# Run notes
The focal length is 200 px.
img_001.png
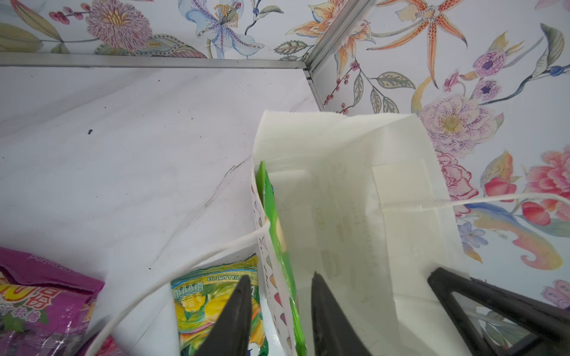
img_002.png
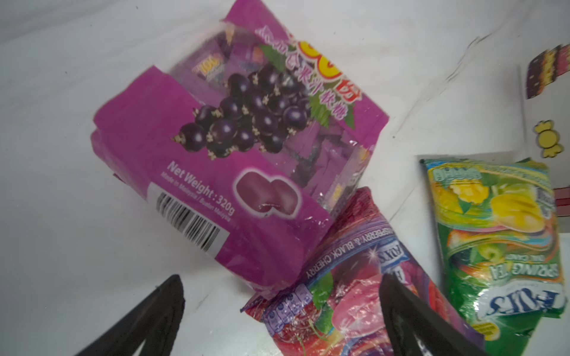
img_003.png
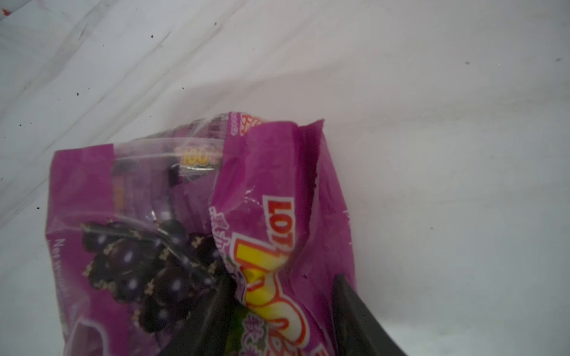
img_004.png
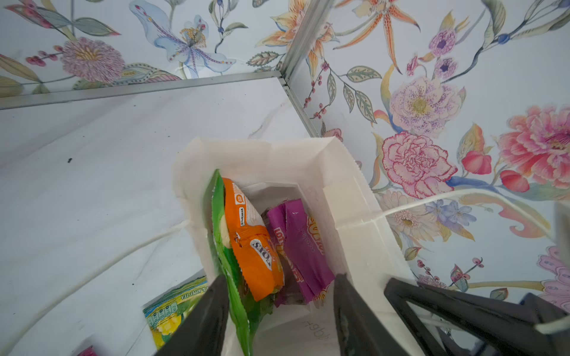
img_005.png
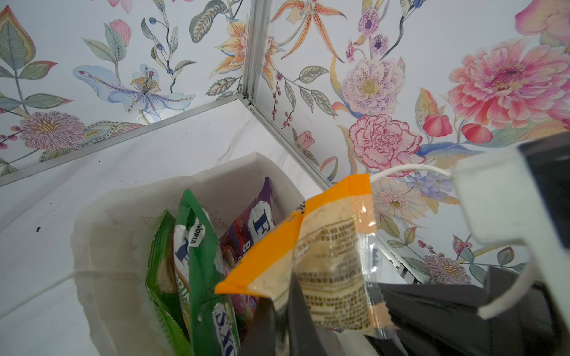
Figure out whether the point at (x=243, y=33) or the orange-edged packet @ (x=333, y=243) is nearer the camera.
the orange-edged packet @ (x=333, y=243)

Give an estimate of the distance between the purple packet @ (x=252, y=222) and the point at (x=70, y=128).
47.7 cm

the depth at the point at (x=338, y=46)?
41.1 cm

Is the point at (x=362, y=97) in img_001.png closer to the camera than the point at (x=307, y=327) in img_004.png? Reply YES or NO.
NO

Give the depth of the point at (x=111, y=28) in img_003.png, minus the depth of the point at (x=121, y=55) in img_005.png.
-18.8 cm

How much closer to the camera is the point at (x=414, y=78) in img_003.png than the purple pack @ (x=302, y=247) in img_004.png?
17.9 cm

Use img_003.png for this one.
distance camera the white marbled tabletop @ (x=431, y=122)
10.4 cm

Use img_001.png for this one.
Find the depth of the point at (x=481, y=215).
39.1 cm

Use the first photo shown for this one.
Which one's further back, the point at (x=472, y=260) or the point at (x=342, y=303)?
the point at (x=472, y=260)

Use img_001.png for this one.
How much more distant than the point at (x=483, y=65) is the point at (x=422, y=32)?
5.6 cm

